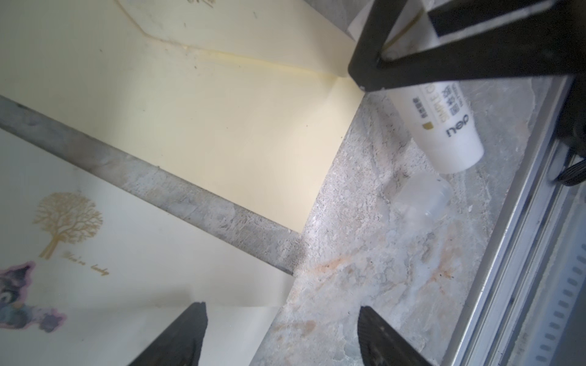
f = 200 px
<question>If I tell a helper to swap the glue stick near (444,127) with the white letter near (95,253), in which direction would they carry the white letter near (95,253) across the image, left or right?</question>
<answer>right</answer>
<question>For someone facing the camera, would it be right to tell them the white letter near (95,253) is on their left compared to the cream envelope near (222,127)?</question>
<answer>no</answer>
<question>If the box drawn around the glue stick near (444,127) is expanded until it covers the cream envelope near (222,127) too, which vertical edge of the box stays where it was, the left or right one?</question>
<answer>right</answer>
